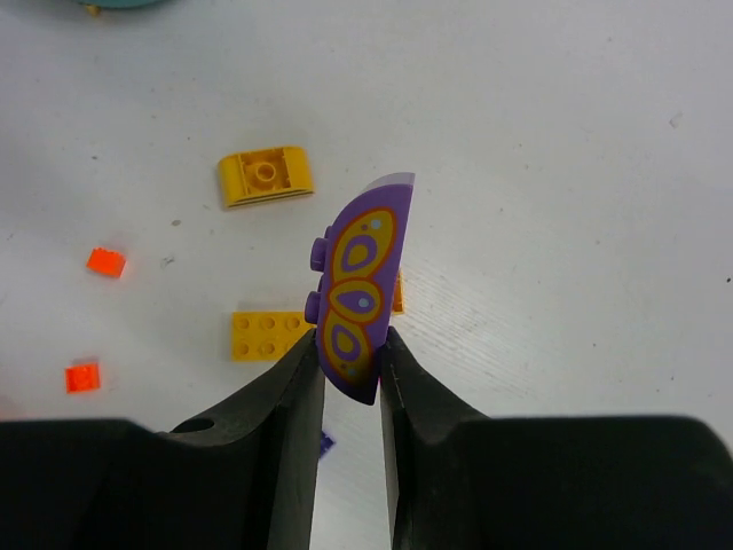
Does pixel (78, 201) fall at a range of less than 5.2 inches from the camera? Nope.
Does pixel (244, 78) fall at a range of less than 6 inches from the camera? Nope.
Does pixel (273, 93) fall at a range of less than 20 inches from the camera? Yep.
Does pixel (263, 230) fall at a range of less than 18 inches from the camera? Yep.
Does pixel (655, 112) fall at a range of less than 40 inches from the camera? Yep.
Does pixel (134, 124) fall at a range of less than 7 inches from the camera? Nope.
